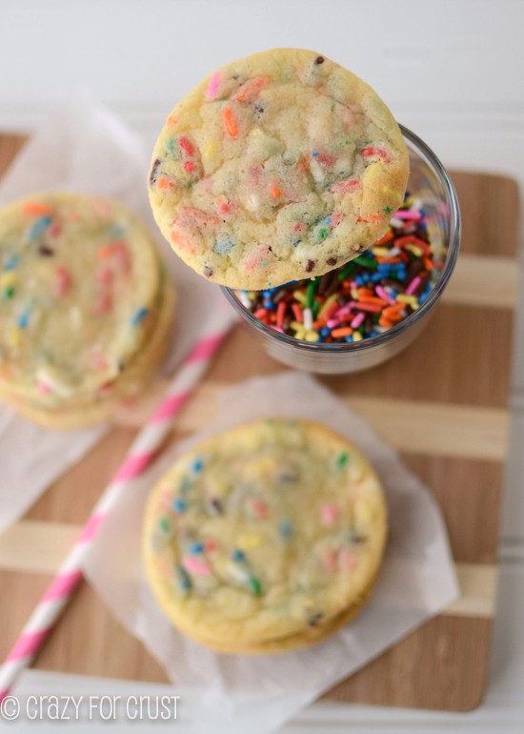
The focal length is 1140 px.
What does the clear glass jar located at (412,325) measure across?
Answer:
7.3 centimeters
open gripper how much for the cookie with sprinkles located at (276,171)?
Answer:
6.8 centimeters
